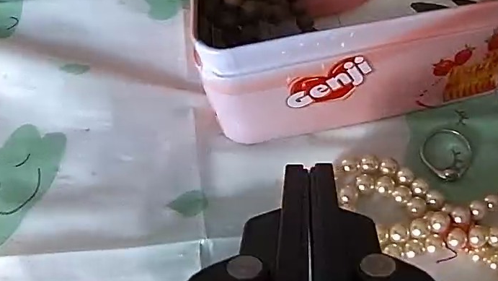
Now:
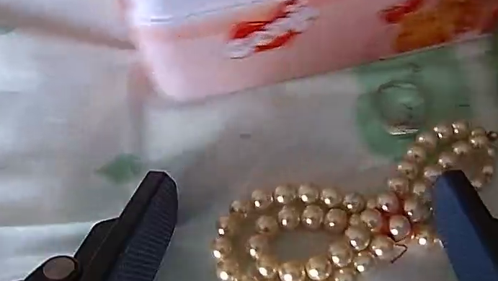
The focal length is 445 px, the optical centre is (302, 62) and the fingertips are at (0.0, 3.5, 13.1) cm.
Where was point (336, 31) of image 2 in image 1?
[390, 83]
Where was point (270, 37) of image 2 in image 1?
[329, 90]
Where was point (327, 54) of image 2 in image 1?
[381, 103]
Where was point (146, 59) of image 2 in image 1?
[213, 105]
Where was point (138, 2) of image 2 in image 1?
[206, 59]
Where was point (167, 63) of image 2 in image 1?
[233, 112]
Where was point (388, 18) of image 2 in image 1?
[438, 70]
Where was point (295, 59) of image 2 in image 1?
[352, 108]
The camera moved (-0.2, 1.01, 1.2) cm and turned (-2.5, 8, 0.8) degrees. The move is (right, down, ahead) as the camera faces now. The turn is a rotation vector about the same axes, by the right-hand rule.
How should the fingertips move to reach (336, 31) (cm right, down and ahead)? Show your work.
In image 1: (390, 83)
Lens distortion: small
With the camera's turn undone = (390, 83) rotated by (2.5, -8, -0.8) degrees = (327, 63)
Disparity in y = 63 − 31 = 32 px
Pixels from centre = 63 − 62 = 1 px
Depth = (focal length × move down − pixels from centre × move ahead) ÷ disparity = (445 × 1.01 − 1 × 1.2) ÷ 32 = (449.45 − 1.2) ÷ 32 = 448.25 ÷ 32 = 14.0 cm
Right of the camera = (x − centre x) × depth ÷ focal length = (336 − 302) × 14.0 ÷ 445 = 1.1 cm
Down from the camera = (y − centre y) × depth ÷ focal length = (31 − 62) × 14.0 ÷ 445 = -1.0 cm
From the fingertips = (right, down, depth) − fingertips = (1.1, -1.0, 14.0) − (0.0, 3.5, 13.1) = (1.1, -4.5, 0.9) cm
Would closing now pinch that exact spot? no
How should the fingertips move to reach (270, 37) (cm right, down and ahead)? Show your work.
In image 1: (329, 90)
Lens distortion: small
With the camera's turn undone = (329, 90) rotated by (2.5, -8, -0.8) degrees = (267, 71)
Disparity in y = 71 − 37 = 34 px
Pixels from centre = 71 − 62 = 9 px
Depth = (focal length × move down − pixels from centre × move ahead) ÷ disparity = (445 × 1.01 − 9 × 1.2) ÷ 34 = (449.45 − 10.8) ÷ 34 = 438.65 ÷ 34 = 12.9 cm
Right of the camera = (x − centre x) × depth ÷ focal length = (270 − 302) × 12.9 ÷ 445 = -0.9 cm
Down from the camera = (y − centre y) × depth ÷ focal length = (37 − 62) × 12.9 ÷ 445 = -0.7 cm
From the fingertips = (right, down, depth) − fingertips = (-0.9, -0.7, 12.9) − (0.0, 3.5, 13.1) = (-0.9, -4.2, -0.2) cm
Would closing now pinch that exact spot? no
